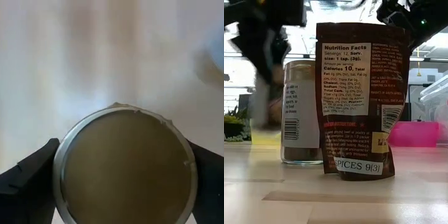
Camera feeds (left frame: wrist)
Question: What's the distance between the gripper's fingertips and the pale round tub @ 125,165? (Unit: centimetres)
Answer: 3.3 cm

